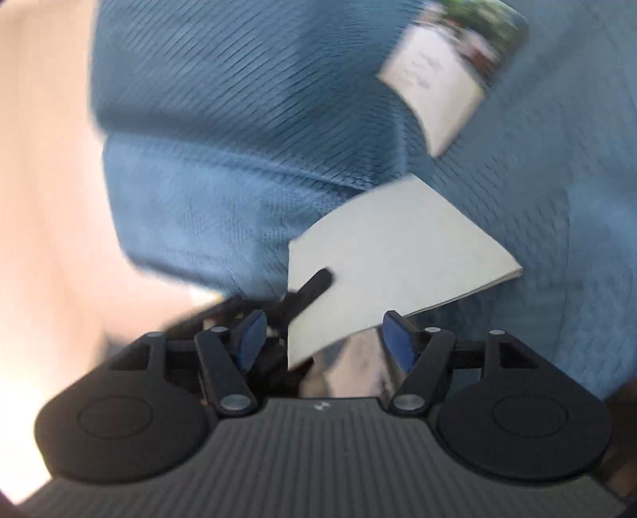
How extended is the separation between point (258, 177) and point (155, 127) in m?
0.189

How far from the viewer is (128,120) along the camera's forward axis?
1.170 feet

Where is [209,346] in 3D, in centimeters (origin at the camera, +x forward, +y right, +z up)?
(8.1, -3.4, -2.9)

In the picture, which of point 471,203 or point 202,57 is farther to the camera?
point 202,57

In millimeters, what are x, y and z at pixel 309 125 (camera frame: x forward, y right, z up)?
(385, -20, 173)

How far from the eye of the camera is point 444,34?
0.261 meters

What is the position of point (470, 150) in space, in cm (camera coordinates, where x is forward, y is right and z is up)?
(24.8, 14.1, 9.6)

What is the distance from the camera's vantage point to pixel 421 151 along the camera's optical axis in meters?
0.339

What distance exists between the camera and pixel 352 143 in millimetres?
399

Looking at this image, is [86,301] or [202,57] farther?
[86,301]

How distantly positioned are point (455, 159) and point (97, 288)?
3003 mm

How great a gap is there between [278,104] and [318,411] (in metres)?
0.388

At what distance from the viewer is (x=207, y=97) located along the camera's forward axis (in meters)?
0.348

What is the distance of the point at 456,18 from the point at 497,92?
13.5cm

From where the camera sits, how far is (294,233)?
0.540 meters

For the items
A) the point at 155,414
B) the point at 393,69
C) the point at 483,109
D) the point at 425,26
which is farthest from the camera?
the point at 393,69

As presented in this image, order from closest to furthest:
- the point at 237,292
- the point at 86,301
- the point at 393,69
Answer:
the point at 393,69 < the point at 237,292 < the point at 86,301

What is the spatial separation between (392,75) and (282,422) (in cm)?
42.1

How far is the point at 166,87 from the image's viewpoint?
334 mm

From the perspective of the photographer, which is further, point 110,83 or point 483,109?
point 110,83

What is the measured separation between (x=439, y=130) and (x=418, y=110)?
0.058m

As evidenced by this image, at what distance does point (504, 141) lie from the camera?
0.201 metres

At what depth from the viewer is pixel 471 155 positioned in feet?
0.810
